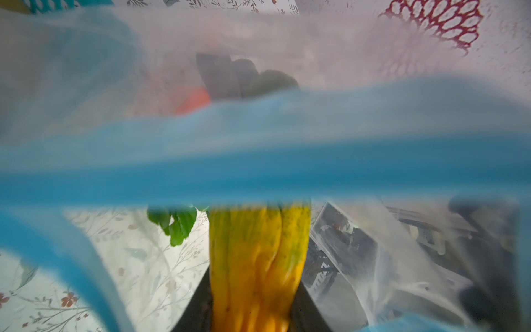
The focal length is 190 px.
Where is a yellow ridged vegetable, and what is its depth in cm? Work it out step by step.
Pixel: (256, 264)
Edges: (210, 270), (303, 267)
Size in pixels = √((303 - 210)² + (270 - 267)²) = 93 px
True size ≈ 3.5 cm
Distance = focal length × true size / size in pixels = 190 × 3.5 / 93 = 7.2 cm
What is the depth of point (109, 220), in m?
0.22
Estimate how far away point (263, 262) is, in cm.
6.5
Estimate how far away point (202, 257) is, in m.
0.28
